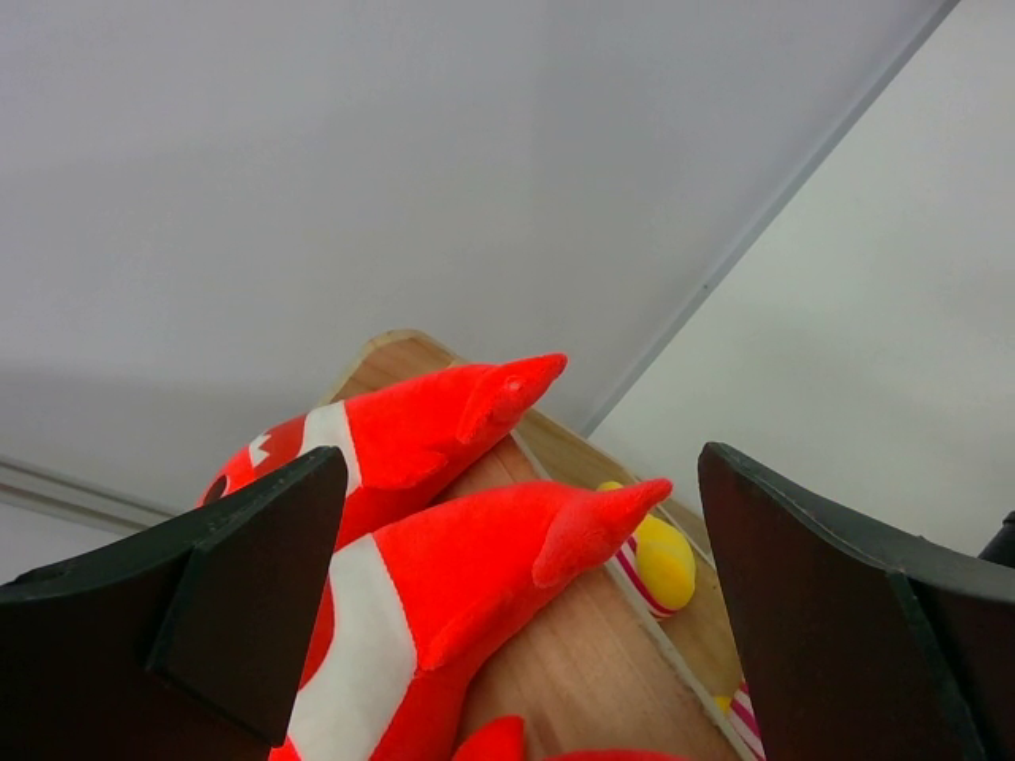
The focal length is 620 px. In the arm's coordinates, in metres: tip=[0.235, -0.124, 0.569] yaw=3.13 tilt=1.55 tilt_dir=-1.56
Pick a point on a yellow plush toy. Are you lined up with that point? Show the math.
Yellow plush toy: pixel (657, 555)
Spot straight below the gripper: (987, 748)
Gap right in the image ≈ -0.113 m
Gap up in the image ≈ 0.096 m
Image right, in the arm's axes = (cos(yaw), sin(yaw)) = (cos(3.13), sin(3.13)) = (-1.000, 0.012)
Image up, in the arm's axes = (-sin(yaw), cos(yaw)) = (-0.012, -1.000)
Move = gap right · image right + gap up · image up = -0.113 · (-1.000, 0.012) + 0.096 · (-0.012, -1.000) = (0.112, -0.097) m
New position = tip + move = (0.235, -0.124) + (0.112, -0.097) = (0.347, -0.221) m
Length of the move = √(0.112² + (-0.097)²) = 0.148 m
Lined up (within 0.02 m)? 0.148 ≥ 0.02, so no
